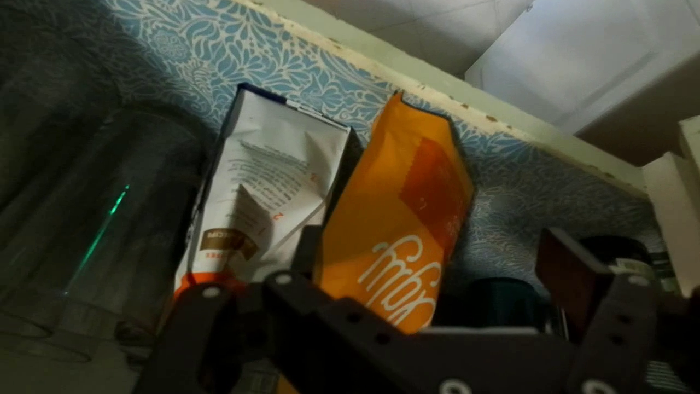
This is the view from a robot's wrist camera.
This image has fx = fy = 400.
white packet position in the image	<268, 163>
orange packet in frame	Yes.
